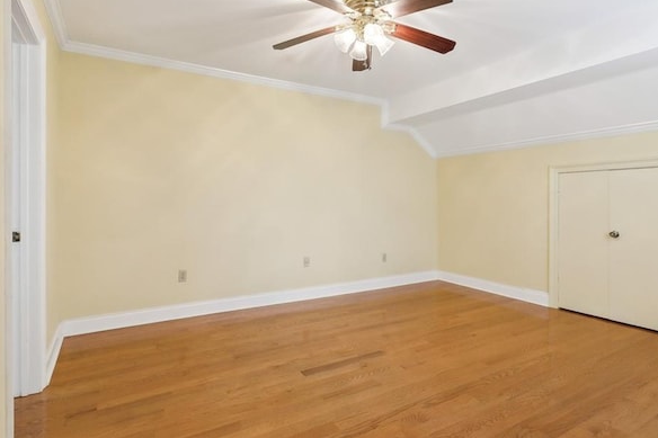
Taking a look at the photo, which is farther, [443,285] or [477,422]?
[443,285]

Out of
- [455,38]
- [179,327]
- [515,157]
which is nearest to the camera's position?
[455,38]

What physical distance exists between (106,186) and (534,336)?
164 inches

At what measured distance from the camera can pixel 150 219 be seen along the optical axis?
3.62 metres

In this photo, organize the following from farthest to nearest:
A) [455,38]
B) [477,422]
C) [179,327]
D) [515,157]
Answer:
[515,157] → [179,327] → [455,38] → [477,422]

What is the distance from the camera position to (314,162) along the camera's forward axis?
4.49 m

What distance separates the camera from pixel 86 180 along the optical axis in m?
3.35

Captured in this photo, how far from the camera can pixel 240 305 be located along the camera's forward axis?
13.3 feet

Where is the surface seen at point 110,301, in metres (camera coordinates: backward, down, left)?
(-3.49, 0.77, 2.04)

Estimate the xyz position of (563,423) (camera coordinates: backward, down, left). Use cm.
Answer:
(-200, 114, -131)

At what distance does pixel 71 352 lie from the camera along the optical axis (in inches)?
117

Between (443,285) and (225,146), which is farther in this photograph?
(443,285)

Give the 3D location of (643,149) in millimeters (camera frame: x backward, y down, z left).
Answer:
(-3442, -688, -3096)

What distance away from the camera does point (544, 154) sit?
4242mm

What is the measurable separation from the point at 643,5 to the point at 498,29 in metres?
0.92

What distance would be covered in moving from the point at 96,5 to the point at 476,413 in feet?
12.1

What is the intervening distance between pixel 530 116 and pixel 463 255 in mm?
2145

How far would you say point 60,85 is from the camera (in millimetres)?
3207

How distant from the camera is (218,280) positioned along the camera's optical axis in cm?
396

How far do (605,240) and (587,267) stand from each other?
35 cm

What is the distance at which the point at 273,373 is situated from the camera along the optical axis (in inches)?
104

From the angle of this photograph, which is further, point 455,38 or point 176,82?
point 176,82

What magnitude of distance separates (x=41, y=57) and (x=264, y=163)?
7.09ft
